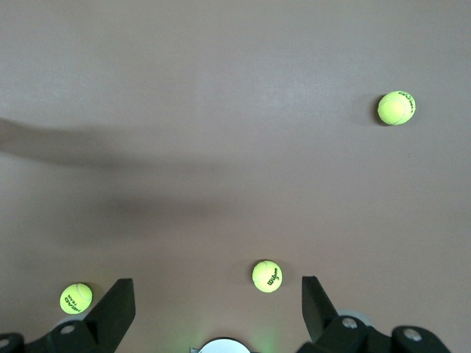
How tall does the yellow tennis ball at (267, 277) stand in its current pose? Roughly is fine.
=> 62 mm
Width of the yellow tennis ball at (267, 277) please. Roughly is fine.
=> 64 mm
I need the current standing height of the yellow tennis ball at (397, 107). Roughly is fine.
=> 60 mm
